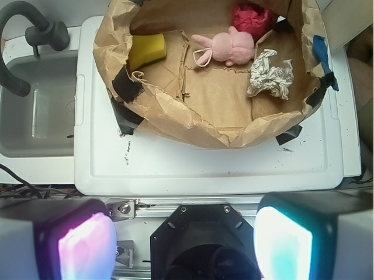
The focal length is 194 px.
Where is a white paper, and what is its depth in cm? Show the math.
Position in the image: (270, 74)
Edges: (250, 71), (293, 78)
Size in the image = sqrt((293 - 250)^2 + (78 - 71)^2) = 44 px
Real size: about 5.7 cm
Distance = focal length * real size / size in the image = 194 * 5.7 / 44 = 25.1 cm
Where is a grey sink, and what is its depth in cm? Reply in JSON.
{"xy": [35, 105], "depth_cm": 36.9}
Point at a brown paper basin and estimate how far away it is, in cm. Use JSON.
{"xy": [175, 117], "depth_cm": 17.1}
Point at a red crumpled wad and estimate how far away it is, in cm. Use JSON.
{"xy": [251, 17], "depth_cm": 25.0}
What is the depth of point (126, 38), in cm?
20.2
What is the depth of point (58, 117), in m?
0.365
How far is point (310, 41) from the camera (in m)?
0.190
